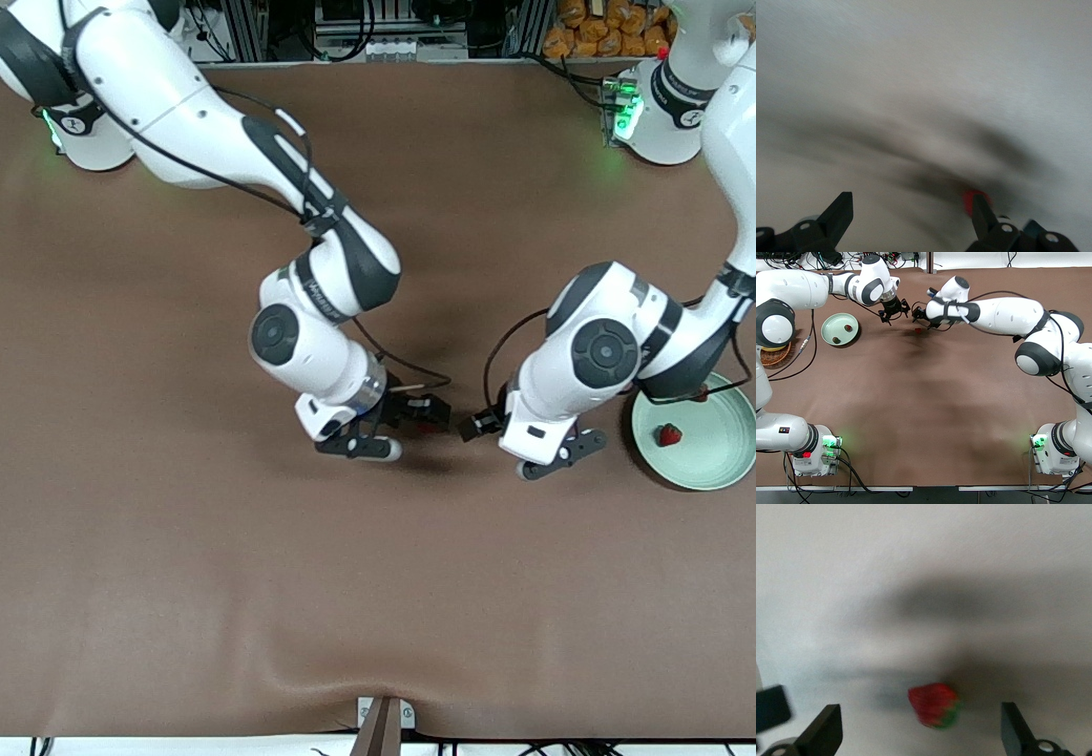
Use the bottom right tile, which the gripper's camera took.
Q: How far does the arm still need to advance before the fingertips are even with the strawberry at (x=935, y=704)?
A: About 3.3 centimeters.
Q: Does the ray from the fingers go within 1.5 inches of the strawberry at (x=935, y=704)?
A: Yes.
